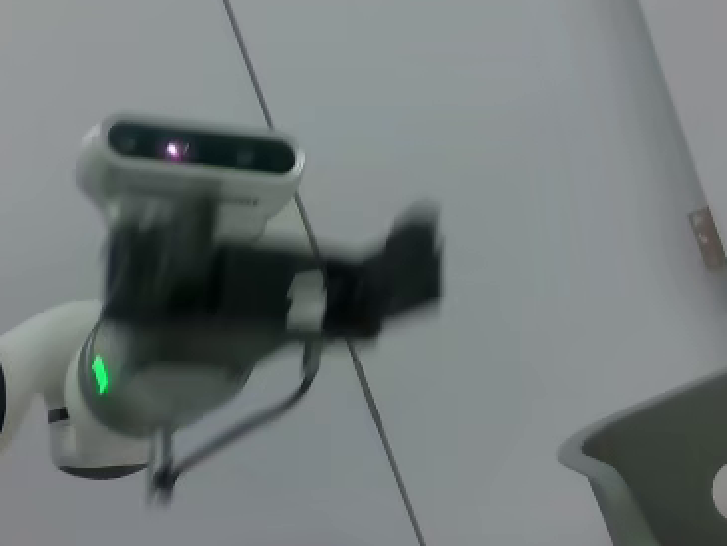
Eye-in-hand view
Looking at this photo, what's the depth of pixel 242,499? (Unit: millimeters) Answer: around 817 millimeters
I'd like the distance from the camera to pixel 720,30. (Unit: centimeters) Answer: around 78.0 centimeters
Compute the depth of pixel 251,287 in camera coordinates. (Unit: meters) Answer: around 0.447 meters
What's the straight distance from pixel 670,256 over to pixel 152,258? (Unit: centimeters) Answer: around 51.9 centimeters
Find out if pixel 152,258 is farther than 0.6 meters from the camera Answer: nope
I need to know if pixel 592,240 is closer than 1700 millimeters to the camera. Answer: yep
